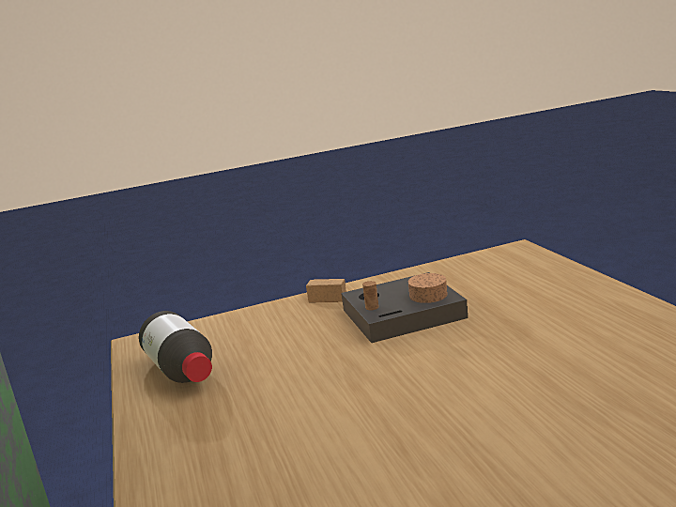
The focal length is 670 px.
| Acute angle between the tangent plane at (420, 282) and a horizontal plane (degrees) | 1 deg |
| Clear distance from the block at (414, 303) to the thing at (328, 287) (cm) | 2.7 centimetres |
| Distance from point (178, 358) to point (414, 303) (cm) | 29.4 centimetres |
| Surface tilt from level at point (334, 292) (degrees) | 90 deg |
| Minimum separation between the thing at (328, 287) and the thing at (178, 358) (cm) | 18.1 centimetres |
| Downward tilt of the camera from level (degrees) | 19 deg |
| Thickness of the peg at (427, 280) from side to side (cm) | 4.8 centimetres |
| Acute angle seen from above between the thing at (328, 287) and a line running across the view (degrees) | 14 deg |
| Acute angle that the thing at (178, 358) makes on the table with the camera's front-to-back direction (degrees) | 30 deg |
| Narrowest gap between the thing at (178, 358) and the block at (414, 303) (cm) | 18.5 centimetres |
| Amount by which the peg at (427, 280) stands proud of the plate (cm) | 2.1 centimetres |
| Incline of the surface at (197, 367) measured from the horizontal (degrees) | 90 deg |
